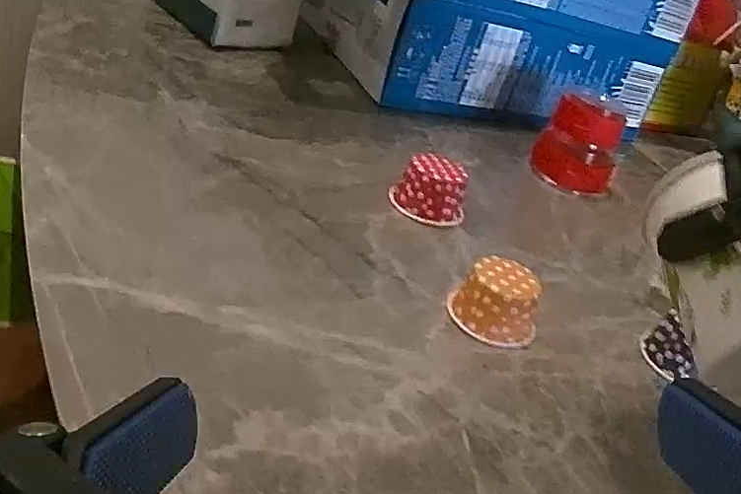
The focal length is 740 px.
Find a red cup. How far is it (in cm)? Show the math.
Position in the image: (579, 145)
Edge pixels: (563, 189), (594, 97)
Size in pixels = sqrt((594 - 563)**2 + (189 - 97)**2) = 97 px
Real size ~ 7.8 cm
Distance from the camera = focal length * real size / size in pixels = 740 * 7.8 / 97 = 59.5 cm
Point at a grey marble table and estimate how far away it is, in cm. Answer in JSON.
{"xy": [249, 209], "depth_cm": 41.7}
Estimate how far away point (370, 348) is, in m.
0.344
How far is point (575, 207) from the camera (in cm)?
56.5
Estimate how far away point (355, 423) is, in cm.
29.8
